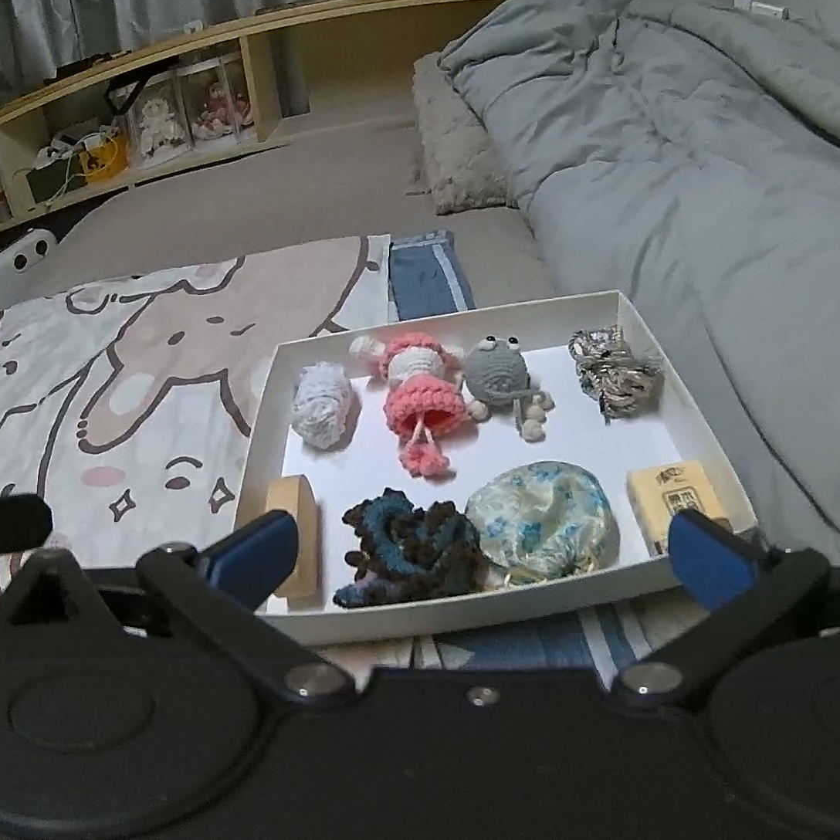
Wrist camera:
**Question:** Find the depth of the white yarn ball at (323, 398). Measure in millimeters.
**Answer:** Roughly 439 millimeters.

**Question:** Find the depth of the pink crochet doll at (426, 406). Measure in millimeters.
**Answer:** Roughly 418 millimeters.

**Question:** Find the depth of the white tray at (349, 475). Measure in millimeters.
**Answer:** Roughly 425 millimeters.

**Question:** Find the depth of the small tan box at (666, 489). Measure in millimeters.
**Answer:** Roughly 355 millimeters.

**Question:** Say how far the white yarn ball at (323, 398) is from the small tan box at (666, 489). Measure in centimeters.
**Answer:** The distance is about 26.5 centimeters.

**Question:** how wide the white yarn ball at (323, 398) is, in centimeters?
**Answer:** I'd estimate 4.7 centimeters.

